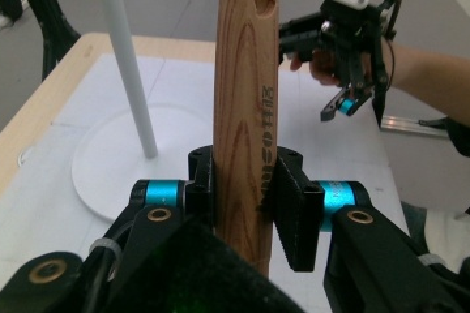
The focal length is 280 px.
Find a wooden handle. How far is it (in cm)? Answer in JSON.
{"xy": [247, 50], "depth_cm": 8.8}
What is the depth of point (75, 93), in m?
0.480
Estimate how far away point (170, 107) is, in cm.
44.5
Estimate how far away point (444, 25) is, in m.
1.851
